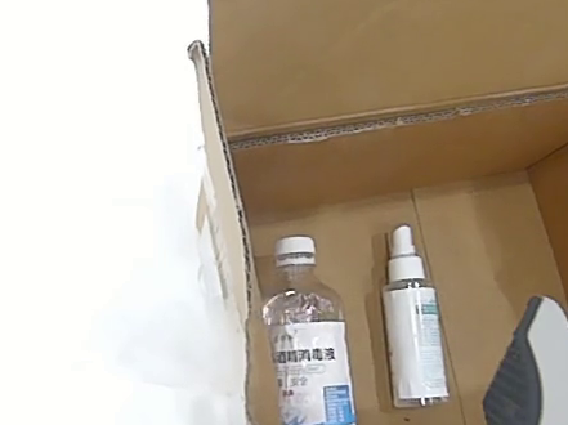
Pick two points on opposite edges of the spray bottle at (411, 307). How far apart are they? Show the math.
Actual span: about 14.0 cm
Edge pixels: (403, 224), (422, 406)
Span in pixels = sqrt((422 - 403)^2 + (406 - 224)^2) = 183 px
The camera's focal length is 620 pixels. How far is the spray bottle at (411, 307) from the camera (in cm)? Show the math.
Distance from the camera = focal length * actual span / span in pixels = 620 * 14.0 / 183 = 47.4 cm
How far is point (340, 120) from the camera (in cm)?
35.6
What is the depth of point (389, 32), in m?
0.309
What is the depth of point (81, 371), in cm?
47.2
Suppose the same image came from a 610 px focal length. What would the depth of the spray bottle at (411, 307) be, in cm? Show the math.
Distance from the camera = focal length * actual span / span in pixels = 610 * 14.0 / 183 = 46.7 cm
